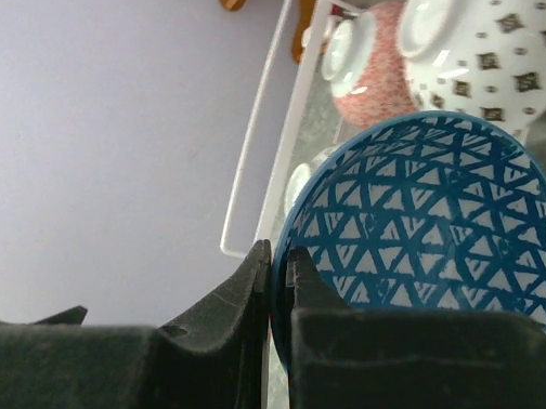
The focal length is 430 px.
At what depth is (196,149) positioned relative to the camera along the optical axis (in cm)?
74.9

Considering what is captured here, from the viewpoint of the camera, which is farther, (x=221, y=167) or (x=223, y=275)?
(x=223, y=275)

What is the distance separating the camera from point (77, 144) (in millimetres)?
704

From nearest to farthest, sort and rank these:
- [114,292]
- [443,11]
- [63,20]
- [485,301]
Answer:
[485,301] < [443,11] < [63,20] < [114,292]

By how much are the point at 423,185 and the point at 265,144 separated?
0.609m

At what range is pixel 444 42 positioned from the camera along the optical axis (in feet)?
0.688

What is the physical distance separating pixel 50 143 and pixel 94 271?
22.7 cm

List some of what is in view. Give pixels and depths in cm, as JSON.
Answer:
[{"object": "bowl", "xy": [434, 214], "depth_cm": 18.4}]

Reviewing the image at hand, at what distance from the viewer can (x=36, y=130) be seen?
68.5 cm

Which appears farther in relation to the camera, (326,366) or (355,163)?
(355,163)

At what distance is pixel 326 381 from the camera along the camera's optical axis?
1.23 inches

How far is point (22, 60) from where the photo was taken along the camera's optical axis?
659mm

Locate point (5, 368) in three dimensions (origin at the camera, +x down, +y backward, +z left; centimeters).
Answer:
(1.2, -3.3, 2.0)

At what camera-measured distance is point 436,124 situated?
14.7cm

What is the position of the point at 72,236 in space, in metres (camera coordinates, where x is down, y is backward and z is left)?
(0.054, -0.736, 0.337)

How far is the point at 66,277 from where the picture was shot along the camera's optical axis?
74.9cm

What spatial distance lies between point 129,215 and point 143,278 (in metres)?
0.119

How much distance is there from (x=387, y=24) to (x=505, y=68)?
5.11 inches
